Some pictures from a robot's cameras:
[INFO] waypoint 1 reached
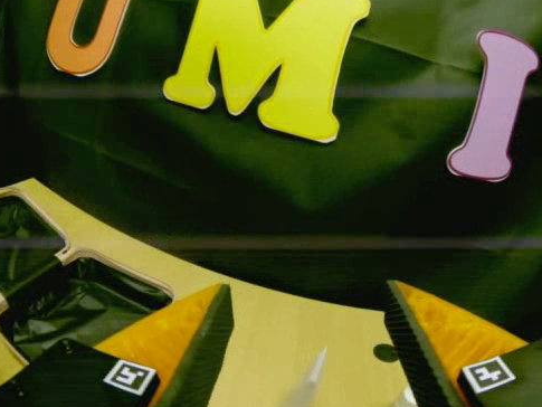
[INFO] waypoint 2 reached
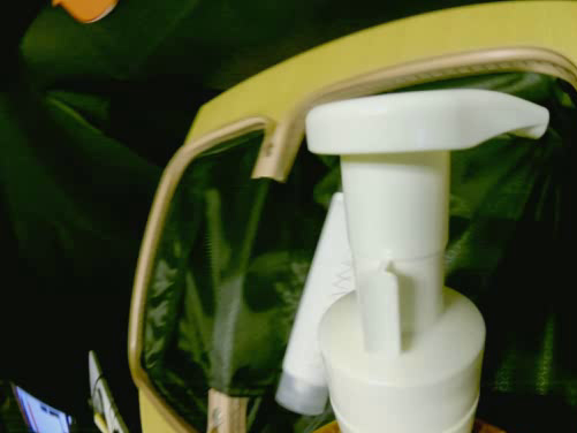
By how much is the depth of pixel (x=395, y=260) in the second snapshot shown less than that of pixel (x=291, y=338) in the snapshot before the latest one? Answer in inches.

23.3

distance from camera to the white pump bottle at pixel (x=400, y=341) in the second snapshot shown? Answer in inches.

2.8

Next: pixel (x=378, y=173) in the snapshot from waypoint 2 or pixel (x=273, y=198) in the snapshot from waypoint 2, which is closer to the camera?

pixel (x=378, y=173) in the snapshot from waypoint 2

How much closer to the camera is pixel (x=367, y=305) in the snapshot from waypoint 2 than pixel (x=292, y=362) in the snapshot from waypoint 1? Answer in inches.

20.5

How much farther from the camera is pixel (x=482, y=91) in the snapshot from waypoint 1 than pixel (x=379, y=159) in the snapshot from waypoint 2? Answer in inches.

20.4

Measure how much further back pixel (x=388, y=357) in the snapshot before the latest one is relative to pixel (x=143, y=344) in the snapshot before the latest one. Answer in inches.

21.4

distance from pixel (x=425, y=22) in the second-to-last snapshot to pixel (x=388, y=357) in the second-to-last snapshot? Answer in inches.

29.4

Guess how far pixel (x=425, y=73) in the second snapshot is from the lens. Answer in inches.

9.3

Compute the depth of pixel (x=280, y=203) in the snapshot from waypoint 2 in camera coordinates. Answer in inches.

11.2

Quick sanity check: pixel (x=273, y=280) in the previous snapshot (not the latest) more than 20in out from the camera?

yes

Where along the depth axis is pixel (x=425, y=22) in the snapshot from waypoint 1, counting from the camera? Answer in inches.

22.6

